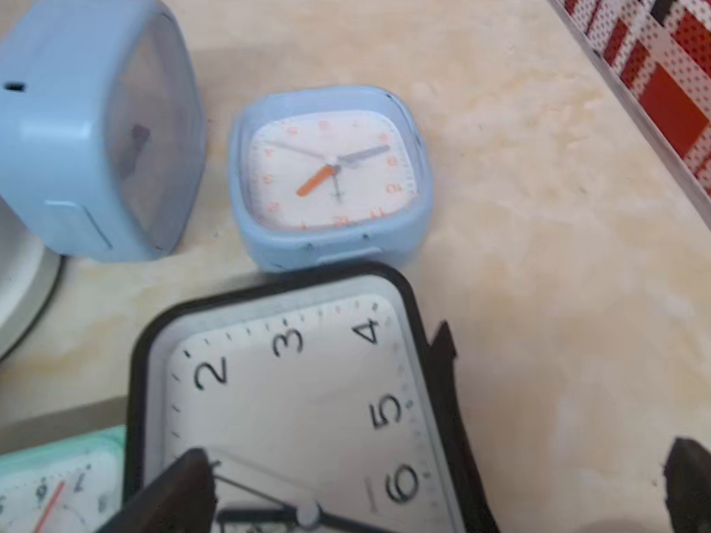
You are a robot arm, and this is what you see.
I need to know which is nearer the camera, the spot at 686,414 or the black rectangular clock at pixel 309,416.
The black rectangular clock at pixel 309,416
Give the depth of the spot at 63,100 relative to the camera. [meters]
About 0.164 meters
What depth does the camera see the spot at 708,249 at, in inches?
About 9.1 inches
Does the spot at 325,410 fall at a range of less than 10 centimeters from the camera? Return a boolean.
False
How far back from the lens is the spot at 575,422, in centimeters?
About 19.2 centimeters
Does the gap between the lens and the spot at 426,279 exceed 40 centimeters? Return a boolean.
False
